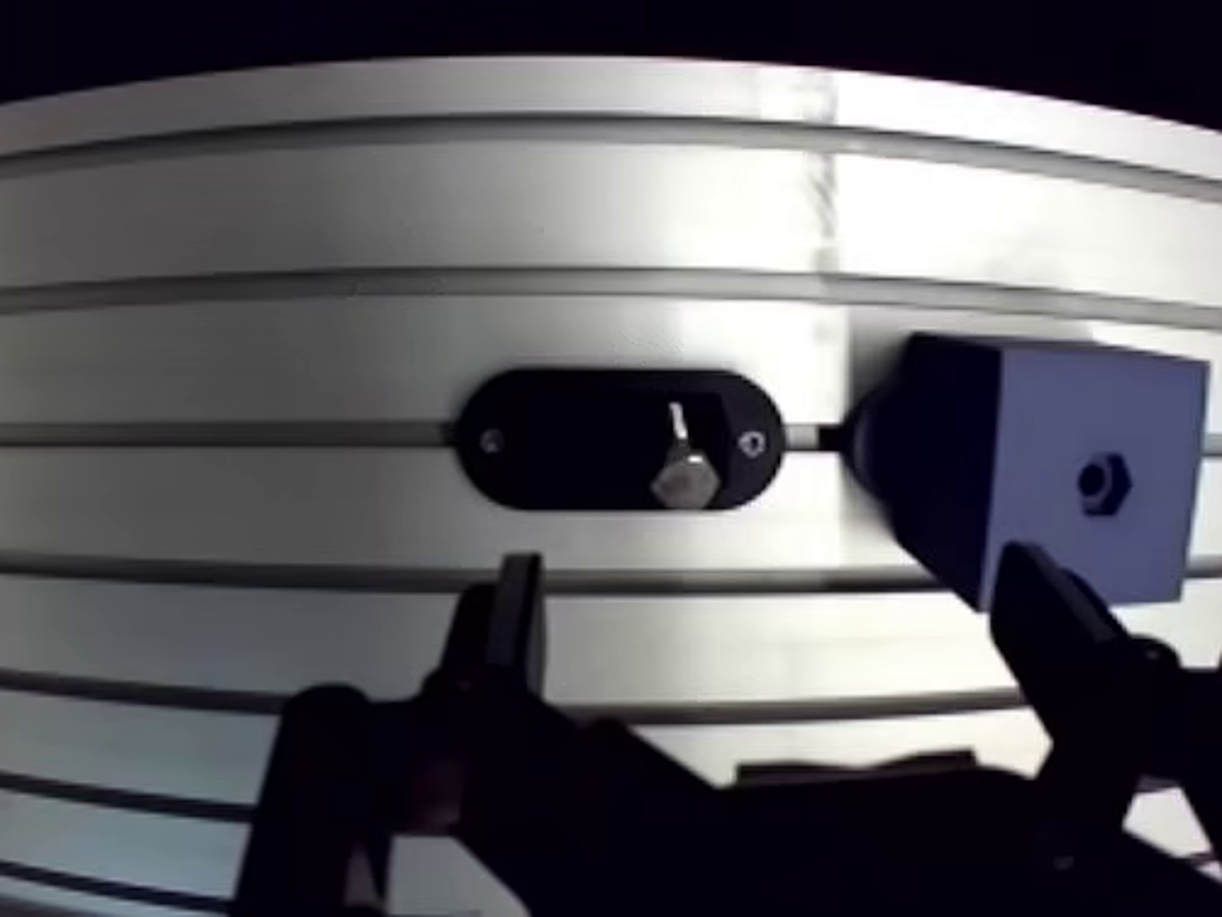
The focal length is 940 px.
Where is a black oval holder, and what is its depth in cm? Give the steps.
Position in the image: (618, 440)
Opposite edges: (447, 440), (786, 440)
Span in pixels = 786 - 447 = 339 px
Actual span ~ 10.7 cm
Depth = focal length * actual span / span in pixels = 940 * 10.7 / 339 = 29.7 cm
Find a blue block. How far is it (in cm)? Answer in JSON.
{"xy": [1054, 464], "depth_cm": 23.9}
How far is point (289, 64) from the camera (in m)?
0.281
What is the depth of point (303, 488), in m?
0.304
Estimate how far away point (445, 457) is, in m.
0.304
